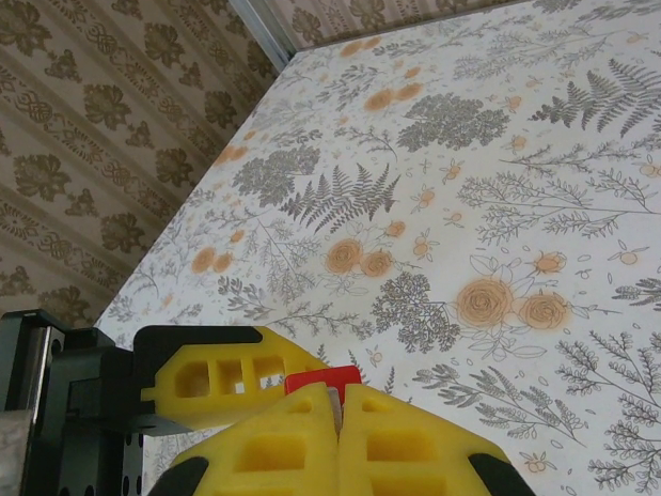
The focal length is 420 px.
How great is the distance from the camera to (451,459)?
2.44 inches

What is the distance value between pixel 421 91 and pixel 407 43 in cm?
12.8

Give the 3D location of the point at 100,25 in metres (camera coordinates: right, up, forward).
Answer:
(-0.338, 0.327, 0.608)

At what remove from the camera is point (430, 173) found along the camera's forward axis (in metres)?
0.41

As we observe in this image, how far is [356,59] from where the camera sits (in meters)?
0.64

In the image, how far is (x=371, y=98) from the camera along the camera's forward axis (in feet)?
1.80

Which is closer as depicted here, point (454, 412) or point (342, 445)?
point (342, 445)

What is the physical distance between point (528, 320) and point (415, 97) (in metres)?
0.32

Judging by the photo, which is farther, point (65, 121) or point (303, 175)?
point (65, 121)

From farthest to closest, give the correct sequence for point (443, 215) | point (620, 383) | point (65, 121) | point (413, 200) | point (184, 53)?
point (184, 53)
point (65, 121)
point (413, 200)
point (443, 215)
point (620, 383)

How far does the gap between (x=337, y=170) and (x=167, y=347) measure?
39.7 centimetres

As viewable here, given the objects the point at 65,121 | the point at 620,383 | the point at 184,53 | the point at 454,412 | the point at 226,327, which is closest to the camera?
the point at 226,327

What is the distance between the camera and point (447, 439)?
67mm

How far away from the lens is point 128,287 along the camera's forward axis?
60.1 centimetres

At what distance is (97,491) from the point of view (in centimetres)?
11.8

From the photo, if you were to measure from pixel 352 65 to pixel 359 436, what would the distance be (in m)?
0.64

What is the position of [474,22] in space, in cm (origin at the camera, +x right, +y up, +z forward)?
(18.4, 28.6, 52.6)

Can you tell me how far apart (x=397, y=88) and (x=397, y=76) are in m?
0.03

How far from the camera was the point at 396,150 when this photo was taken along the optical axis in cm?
46.4

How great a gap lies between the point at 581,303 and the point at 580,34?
11.91 inches

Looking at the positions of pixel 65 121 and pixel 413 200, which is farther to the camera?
pixel 65 121

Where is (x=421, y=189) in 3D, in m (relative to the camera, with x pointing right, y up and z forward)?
(0.089, 0.057, 0.409)

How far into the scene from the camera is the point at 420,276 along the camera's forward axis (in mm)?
352
